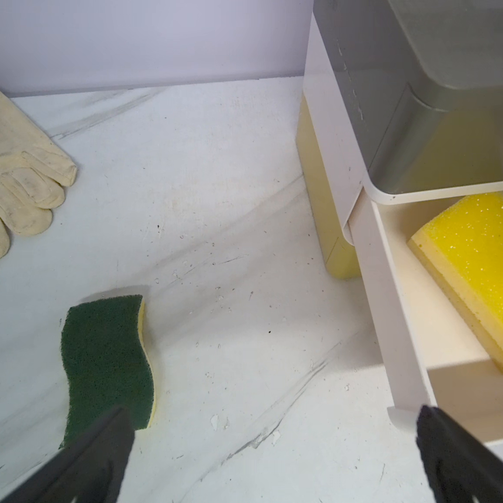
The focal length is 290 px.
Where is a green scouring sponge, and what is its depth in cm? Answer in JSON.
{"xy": [103, 347], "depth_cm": 26.2}
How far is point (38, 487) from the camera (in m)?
0.06
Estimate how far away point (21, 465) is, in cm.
24.4
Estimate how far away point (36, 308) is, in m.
0.29
